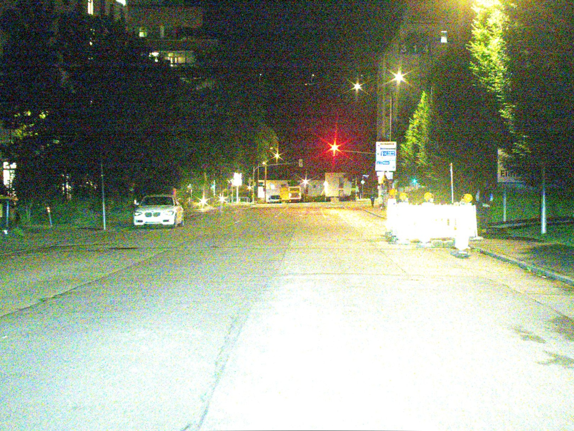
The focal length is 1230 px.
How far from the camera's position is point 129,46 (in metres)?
57.1

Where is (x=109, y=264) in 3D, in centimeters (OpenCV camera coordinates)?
(-361, 98, 2498)

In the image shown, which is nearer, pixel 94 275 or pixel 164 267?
pixel 94 275

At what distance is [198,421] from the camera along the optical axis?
7.98 meters

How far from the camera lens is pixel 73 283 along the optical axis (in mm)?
19836

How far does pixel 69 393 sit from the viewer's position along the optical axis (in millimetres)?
9040

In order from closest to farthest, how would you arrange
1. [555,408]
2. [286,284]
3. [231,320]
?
[555,408], [231,320], [286,284]

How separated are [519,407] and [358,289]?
9.80 meters

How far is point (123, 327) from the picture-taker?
13083 mm

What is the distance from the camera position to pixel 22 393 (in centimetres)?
900

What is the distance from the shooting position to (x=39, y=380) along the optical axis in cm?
954

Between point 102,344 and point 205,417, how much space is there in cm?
382

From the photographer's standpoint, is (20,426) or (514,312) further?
(514,312)

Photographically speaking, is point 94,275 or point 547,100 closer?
point 94,275

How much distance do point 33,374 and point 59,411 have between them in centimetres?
166

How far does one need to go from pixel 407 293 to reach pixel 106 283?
5.07 meters

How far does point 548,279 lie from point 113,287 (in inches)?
294

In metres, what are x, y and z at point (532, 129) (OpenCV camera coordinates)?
(6.55, -2.29, 32.65)

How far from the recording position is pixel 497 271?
74.8ft

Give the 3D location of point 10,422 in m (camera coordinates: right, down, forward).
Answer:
(-1.77, 1.32, 7.92)

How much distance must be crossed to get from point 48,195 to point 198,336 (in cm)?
4044

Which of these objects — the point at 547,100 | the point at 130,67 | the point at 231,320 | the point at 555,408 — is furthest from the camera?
the point at 130,67

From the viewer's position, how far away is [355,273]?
2162 centimetres
